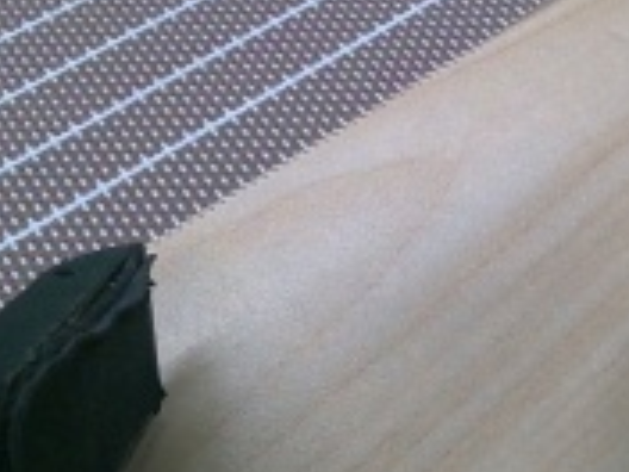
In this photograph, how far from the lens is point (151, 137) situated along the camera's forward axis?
127mm

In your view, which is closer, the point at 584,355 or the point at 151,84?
the point at 584,355

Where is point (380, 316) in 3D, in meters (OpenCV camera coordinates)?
(0.009, 0.011, 0.108)

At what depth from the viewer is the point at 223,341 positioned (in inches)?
4.28

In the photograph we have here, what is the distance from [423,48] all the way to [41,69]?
0.212 feet

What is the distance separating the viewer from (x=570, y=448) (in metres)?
0.10

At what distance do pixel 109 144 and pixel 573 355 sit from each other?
78 millimetres

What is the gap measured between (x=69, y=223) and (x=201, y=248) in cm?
2.1

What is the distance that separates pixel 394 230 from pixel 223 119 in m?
0.03

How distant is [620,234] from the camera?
11.2 centimetres

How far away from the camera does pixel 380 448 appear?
0.326 feet

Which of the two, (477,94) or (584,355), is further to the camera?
(477,94)

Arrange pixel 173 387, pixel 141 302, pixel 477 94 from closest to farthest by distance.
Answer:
pixel 141 302 → pixel 173 387 → pixel 477 94

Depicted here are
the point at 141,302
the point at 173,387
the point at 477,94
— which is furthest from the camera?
the point at 477,94

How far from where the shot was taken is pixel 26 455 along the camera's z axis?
6.4 centimetres

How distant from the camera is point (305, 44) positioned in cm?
13.4

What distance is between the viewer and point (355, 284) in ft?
0.36

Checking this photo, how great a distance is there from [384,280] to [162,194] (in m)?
0.04

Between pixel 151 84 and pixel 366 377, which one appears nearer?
pixel 366 377

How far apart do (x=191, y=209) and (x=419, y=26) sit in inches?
2.01

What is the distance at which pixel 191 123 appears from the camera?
0.13 metres

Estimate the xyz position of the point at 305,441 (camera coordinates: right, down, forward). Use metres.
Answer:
(-0.001, 0.027, 0.101)

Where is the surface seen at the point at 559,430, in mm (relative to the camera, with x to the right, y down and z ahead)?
(32, 25, 98)
